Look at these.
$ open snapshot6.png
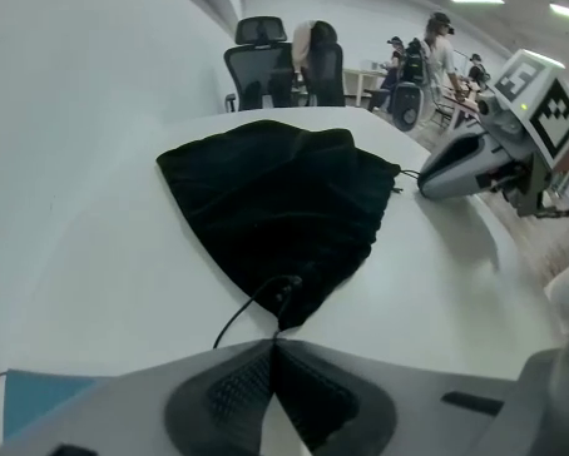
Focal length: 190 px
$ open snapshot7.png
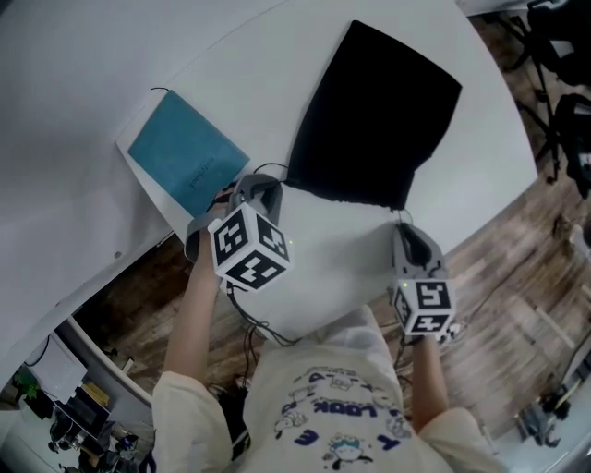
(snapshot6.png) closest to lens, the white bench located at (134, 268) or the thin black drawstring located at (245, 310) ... The thin black drawstring.
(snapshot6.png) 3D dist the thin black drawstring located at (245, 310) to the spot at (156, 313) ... 0.07 m.
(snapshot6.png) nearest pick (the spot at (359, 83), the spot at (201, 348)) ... The spot at (201, 348).
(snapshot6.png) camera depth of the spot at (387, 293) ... 0.13 m.
